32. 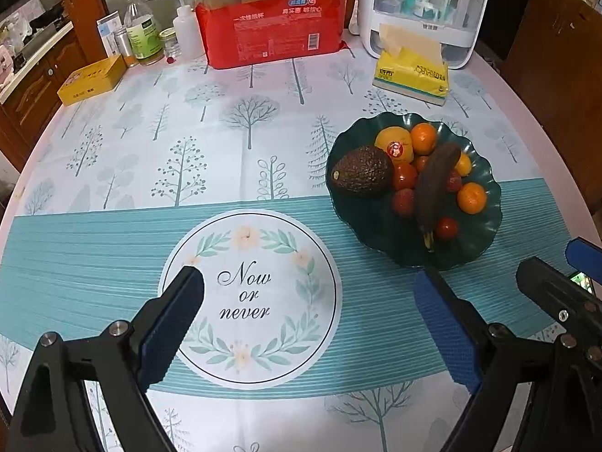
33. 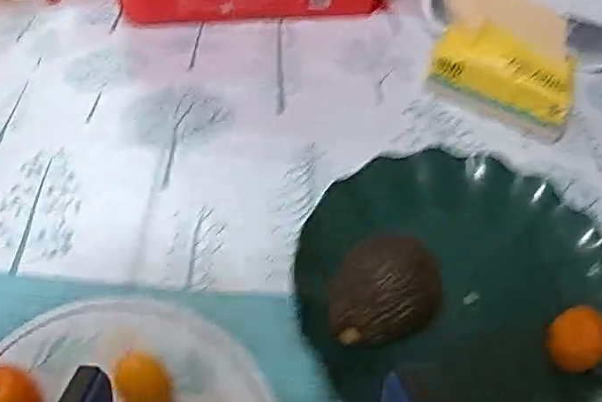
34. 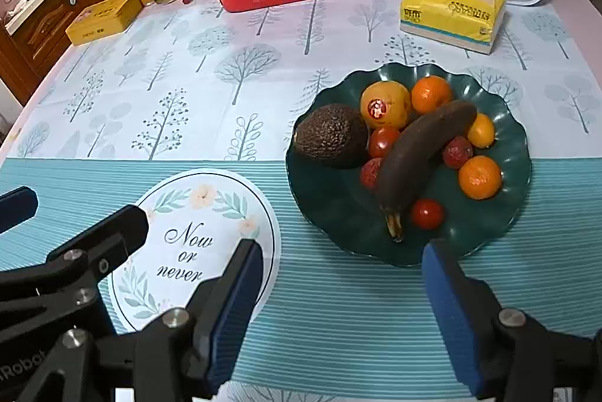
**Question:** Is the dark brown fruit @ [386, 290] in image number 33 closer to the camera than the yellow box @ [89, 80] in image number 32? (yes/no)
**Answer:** Yes

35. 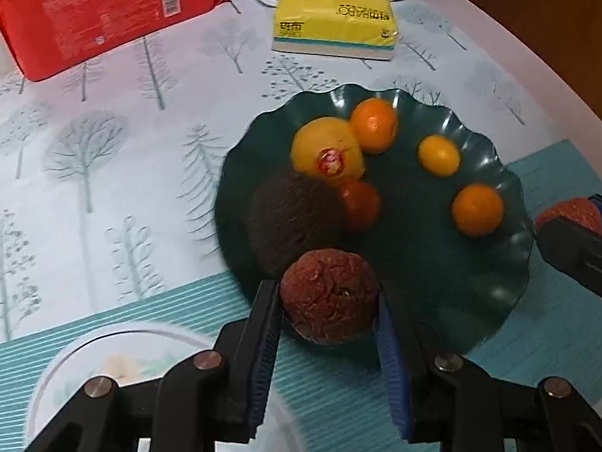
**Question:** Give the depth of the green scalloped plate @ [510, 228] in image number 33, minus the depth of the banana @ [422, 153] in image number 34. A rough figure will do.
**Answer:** 6 centimeters

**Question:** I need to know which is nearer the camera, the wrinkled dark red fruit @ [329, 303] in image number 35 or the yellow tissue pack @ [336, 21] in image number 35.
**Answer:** The wrinkled dark red fruit

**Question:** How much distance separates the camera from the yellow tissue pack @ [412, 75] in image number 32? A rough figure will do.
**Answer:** 43 centimeters

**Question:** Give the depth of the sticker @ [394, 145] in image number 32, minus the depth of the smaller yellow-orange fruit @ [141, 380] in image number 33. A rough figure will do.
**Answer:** 5 centimeters

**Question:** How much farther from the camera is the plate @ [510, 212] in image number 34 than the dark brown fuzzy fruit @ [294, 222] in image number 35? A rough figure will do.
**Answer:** 8 centimeters

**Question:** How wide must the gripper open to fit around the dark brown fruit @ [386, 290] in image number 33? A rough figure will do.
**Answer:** 7 centimeters

